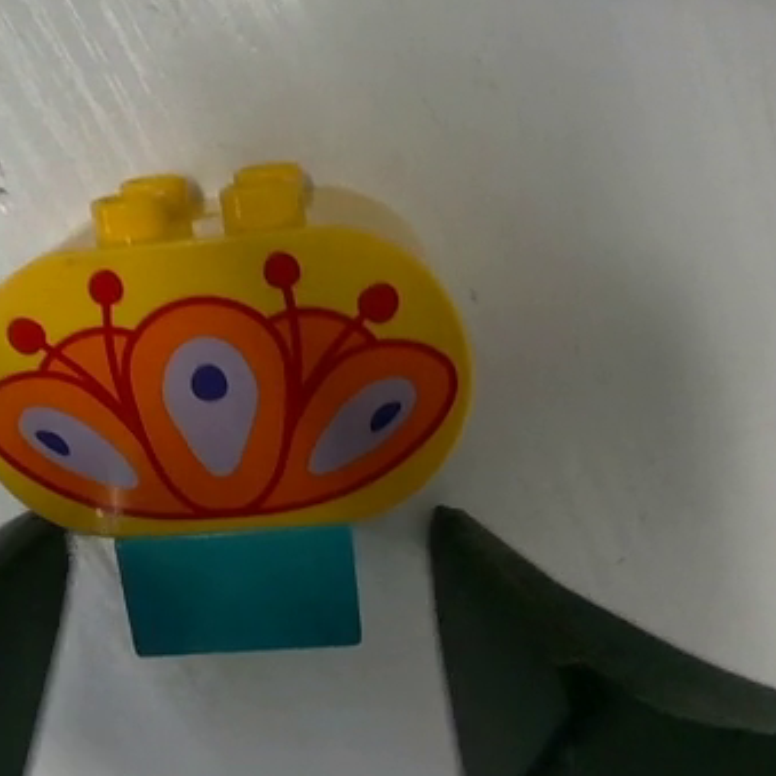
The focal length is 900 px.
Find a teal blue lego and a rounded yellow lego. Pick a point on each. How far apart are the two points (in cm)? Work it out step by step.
Teal blue lego: pixel (252, 589), depth ≈ 12.4 cm
Rounded yellow lego: pixel (165, 381), depth ≈ 10.8 cm
Offset in the image plane ≈ 3.0 cm
Depth offset = 12.4 − 10.8 = 1.6 cm
Total distance = √(offset in the image plane² + depth offset²) = √(3.0² + 1.6²) = 3.4 cm
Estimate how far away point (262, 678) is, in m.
0.162
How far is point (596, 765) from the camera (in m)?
0.071
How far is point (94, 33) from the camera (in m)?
0.122
